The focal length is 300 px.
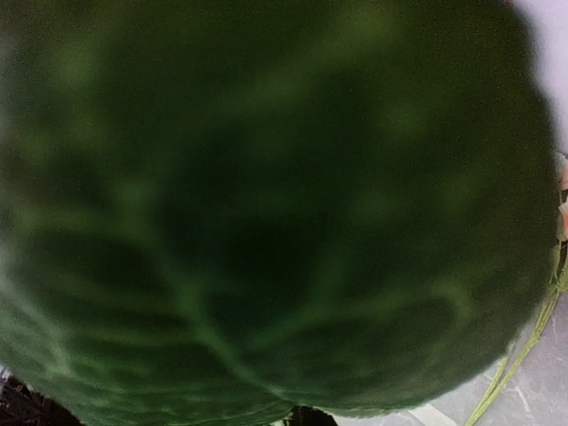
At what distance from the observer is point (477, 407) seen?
24.7 centimetres

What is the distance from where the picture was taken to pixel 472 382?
0.896ft

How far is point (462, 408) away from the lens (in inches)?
10.17

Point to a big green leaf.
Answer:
(266, 213)
